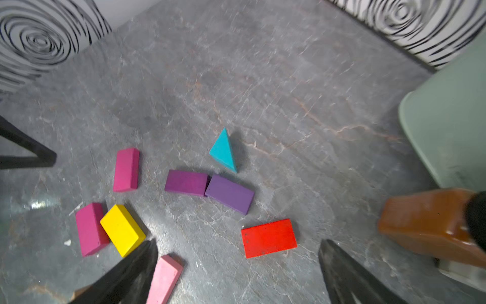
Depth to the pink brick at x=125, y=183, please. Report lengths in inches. 9.8
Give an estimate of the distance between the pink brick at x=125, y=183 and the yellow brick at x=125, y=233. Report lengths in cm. 6.5
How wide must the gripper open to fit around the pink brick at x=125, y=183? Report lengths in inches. 1.3
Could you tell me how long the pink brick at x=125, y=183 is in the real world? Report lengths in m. 0.062
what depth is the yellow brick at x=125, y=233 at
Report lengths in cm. 22.5
